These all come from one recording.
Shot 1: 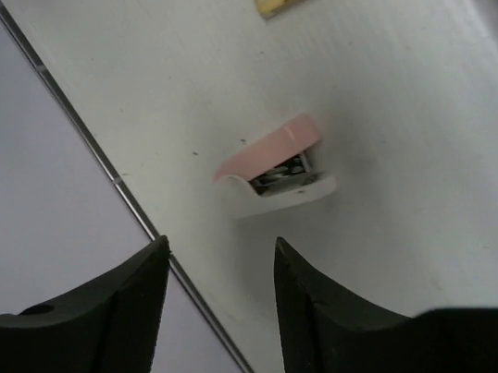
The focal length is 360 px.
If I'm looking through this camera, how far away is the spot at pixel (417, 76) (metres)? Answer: 0.168 metres.
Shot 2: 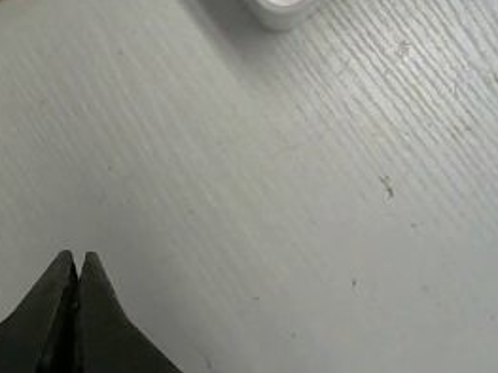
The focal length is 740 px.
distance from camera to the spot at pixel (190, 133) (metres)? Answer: 0.278 metres.
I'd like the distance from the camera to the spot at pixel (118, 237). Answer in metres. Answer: 0.282 metres.
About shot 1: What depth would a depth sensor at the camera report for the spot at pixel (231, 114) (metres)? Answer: 0.210 metres.
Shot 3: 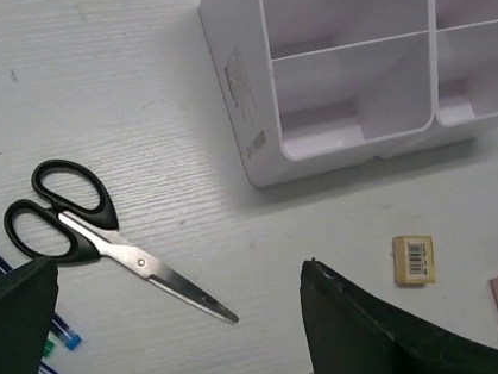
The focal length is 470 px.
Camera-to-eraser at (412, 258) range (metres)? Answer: 0.324 metres.
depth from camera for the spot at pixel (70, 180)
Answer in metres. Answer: 0.287 metres.
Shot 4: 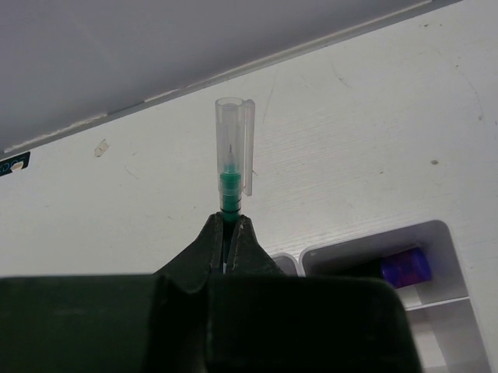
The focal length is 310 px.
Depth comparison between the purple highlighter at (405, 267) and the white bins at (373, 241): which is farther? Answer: The purple highlighter.
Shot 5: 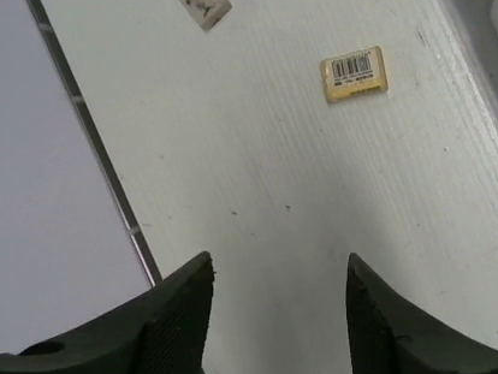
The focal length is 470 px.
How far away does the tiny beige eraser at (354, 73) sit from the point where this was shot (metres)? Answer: 0.248 metres.
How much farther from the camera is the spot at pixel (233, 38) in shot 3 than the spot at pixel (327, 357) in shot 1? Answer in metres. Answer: 0.218 metres.
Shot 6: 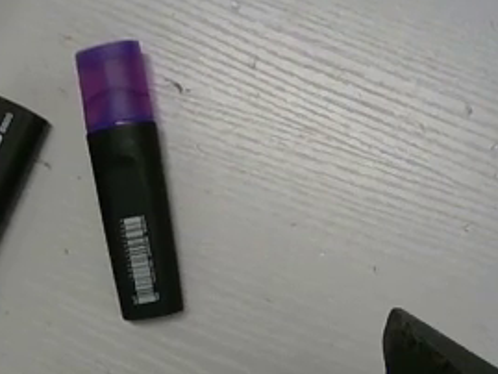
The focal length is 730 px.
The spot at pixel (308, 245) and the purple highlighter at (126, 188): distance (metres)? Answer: 0.071 metres.
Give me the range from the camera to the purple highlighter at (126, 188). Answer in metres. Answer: 0.270 metres.
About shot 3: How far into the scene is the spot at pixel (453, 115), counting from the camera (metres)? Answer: 0.369 metres.
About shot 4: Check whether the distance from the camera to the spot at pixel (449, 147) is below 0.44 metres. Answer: Yes.
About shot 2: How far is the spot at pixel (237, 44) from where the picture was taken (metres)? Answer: 0.274 metres.
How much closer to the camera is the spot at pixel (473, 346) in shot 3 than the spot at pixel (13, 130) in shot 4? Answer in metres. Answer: 0.460 metres.
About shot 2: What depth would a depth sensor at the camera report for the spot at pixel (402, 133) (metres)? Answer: 0.277 metres.
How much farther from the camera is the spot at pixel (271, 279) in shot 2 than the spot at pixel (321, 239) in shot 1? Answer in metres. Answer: 0.067 metres.
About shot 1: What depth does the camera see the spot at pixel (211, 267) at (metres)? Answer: 0.259 metres.
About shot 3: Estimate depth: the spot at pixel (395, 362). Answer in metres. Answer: 0.079 metres.
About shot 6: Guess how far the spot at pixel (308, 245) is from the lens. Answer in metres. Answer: 0.273 metres.
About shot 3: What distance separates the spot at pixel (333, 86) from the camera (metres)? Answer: 0.305 metres.
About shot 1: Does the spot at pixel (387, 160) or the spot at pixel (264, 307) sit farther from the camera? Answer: The spot at pixel (264, 307).
